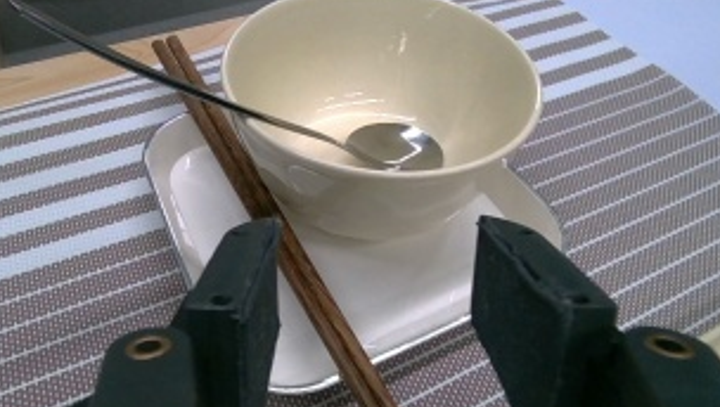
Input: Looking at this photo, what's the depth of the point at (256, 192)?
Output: 211 millimeters.
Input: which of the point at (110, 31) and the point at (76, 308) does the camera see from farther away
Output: The point at (110, 31).
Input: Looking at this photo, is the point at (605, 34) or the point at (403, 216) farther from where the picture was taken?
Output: The point at (605, 34).
